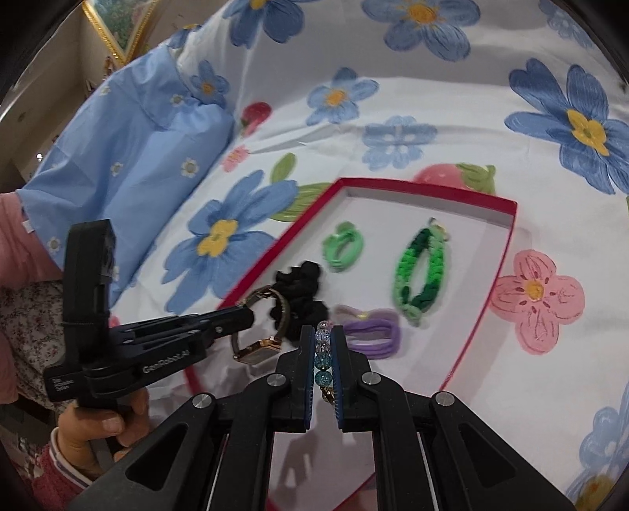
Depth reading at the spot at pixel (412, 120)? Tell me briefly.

Maybe 10.9 inches.

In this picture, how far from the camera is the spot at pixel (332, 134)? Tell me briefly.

About 13.8 inches.

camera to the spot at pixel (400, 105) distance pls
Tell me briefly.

Roughly 11.5 inches.

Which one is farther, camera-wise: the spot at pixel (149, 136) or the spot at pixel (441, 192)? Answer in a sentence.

The spot at pixel (149, 136) is further away.

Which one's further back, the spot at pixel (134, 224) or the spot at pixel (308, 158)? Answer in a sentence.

It's the spot at pixel (134, 224).

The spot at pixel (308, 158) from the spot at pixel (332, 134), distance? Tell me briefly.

Around 2.2 inches, point to point.

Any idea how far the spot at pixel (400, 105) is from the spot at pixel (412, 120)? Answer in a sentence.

That's roughly 1.7 inches.

